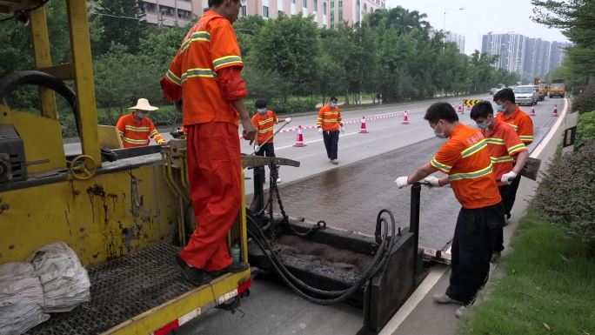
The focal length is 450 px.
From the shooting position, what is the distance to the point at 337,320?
3.64m

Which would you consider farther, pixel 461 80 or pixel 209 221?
pixel 461 80

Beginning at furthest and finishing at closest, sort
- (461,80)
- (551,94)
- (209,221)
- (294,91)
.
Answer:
(461,80) → (551,94) → (294,91) → (209,221)

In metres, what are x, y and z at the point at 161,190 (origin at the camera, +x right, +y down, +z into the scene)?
(-0.98, 0.17, 3.22)

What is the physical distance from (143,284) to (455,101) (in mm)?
53589

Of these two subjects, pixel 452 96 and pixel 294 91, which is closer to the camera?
pixel 294 91

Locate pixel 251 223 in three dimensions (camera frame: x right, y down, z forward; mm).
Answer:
(-388, 473, 3787)

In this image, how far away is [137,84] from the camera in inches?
816

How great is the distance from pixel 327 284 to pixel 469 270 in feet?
3.95

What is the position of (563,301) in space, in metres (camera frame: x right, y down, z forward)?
(2.04, 1.03, 3.43)

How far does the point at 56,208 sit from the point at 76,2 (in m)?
1.21

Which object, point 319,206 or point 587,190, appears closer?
point 587,190

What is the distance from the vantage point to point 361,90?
4050 cm

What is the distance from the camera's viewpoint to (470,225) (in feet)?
12.2

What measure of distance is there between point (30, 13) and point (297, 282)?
2.72 meters

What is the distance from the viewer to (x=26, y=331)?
87.5 inches

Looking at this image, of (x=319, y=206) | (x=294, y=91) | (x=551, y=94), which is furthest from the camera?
(x=551, y=94)

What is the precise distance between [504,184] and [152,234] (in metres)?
3.85

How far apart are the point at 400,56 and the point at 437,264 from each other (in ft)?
145

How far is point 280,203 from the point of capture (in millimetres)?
4457

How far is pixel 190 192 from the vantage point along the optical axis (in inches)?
117

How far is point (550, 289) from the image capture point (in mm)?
3670

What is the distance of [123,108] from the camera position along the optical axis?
2184 cm
